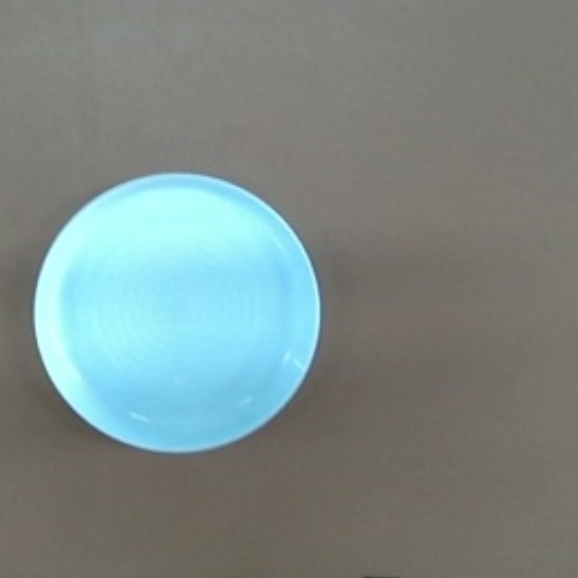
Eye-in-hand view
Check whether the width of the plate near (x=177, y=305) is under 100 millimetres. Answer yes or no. No
